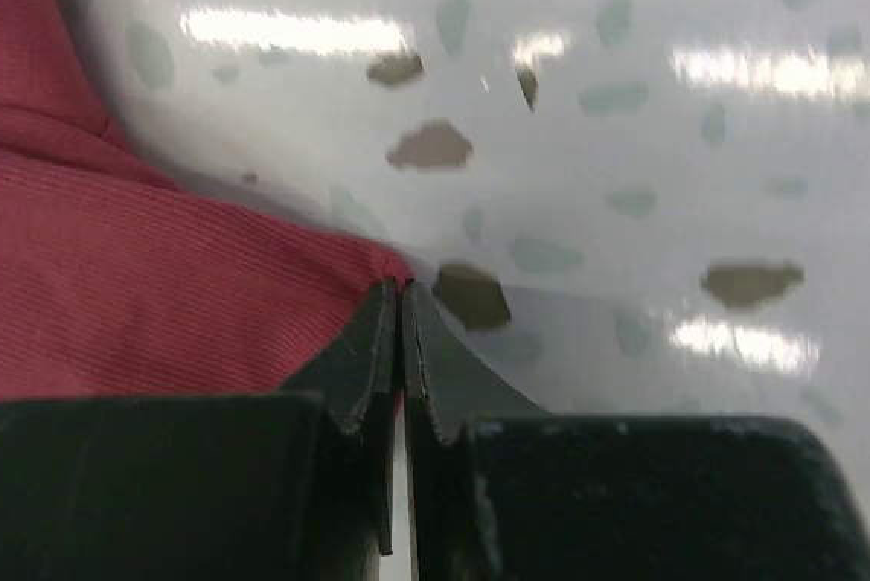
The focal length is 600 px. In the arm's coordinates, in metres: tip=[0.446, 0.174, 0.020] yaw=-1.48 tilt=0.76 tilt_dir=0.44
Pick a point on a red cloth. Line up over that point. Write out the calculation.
Red cloth: pixel (66, 275)
Going straight down, the gripper lands at: (406, 290)
Error right in the image ~ -0.092 m
Error up in the image ~ 0.001 m
Image right, in the arm's axes = (cos(yaw), sin(yaw)) = (cos(-1.48), sin(-1.48)) = (0.091, -0.996)
Image up, in the arm's axes = (-sin(yaw), cos(yaw)) = (0.996, 0.091)
Move = error right * image right + error up * image up = -0.092 * (0.091, -0.996) + 0.001 * (0.996, 0.091) = (-0.007, 0.092) m
Target = tip + move = (0.446, 0.174) + (-0.007, 0.092) = (0.439, 0.266) m
Distance to move = sqrt((-0.007)**2 + 0.092**2) = 0.092 m
Lined up to begin with (within 0.02 m)? 0.092 >= 0.02, so no
